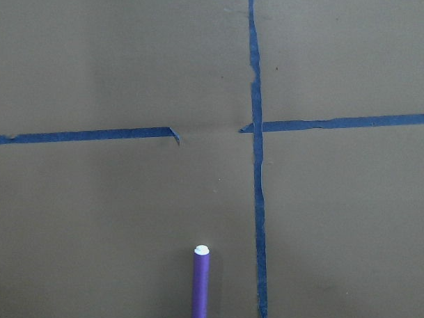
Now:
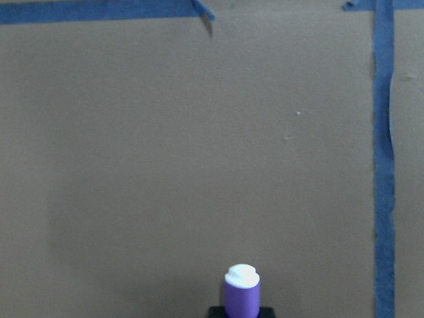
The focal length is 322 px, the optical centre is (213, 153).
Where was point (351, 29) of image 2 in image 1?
[242, 141]
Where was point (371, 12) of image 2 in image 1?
[252, 133]
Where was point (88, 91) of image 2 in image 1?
[124, 170]
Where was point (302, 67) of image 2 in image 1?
[220, 159]
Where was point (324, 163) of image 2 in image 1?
[232, 202]
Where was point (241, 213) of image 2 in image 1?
[194, 225]
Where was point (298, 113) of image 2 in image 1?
[219, 179]
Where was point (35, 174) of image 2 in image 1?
[101, 207]
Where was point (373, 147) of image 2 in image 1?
[254, 195]
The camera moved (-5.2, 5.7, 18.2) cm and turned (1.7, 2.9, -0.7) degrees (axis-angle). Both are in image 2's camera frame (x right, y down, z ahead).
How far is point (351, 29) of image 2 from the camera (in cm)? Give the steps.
Match in image 1: (242, 141)
Lens distortion: small
Corrected for the turn = (242, 141) rotated by (-1.7, -2.9, 0.7) degrees = (226, 151)
Parallax in x = 226 - 351 = -125 px
Pixels from centre = 226 - 213 = 13 px
Depth = (focal length · move right - pixels from centre · move ahead) / parallax = (322 · (-5.2) - 13 · 18.2) / (-125) = (-1674.4 - 236.6) / (-125) = -1911 / (-125) = 15.3 cm
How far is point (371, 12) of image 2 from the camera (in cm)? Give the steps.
Match in image 1: (252, 133)
Lens distortion: small
Corrected for the turn = (252, 133) rotated by (-1.7, -2.9, 0.7) degrees = (236, 143)
Parallax in x = 236 - 371 = -135 px
Pixels from centre = 236 - 213 = 23 px
Depth = (focal length · move right - pixels from centre · move ahead) / parallax = (322 · (-5.2) - 23 · 18.2) / (-135) = (-1674.4 - 418.6) / (-135) = -2093 / (-135) = 15.5 cm
